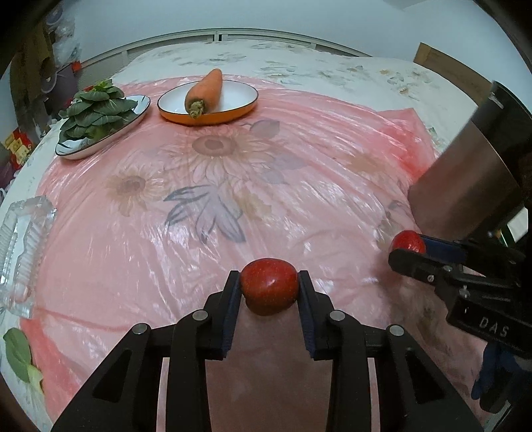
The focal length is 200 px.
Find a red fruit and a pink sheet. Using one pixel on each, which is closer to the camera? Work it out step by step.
Red fruit: at (268, 281), depth ≈ 9.9 cm
Pink sheet: at (305, 182), depth ≈ 20.4 cm
Comparison: 9.9 < 20.4
Answer: red fruit
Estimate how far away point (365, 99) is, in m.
0.44
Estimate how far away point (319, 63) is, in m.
0.65
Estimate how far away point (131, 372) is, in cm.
4.2
